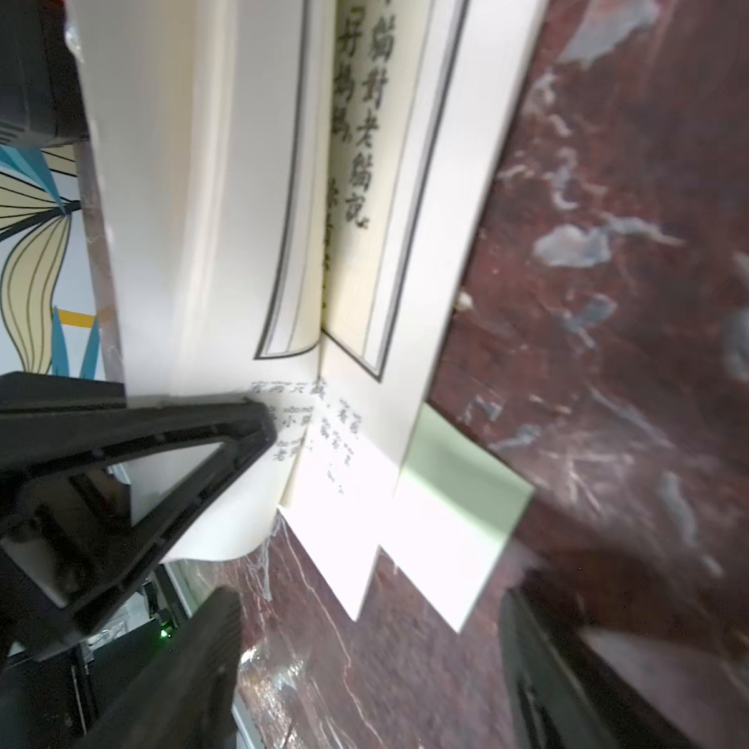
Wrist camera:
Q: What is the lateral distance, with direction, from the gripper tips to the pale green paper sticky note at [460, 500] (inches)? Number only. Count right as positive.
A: 0.9
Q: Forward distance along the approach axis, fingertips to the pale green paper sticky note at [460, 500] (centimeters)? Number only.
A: 1.6
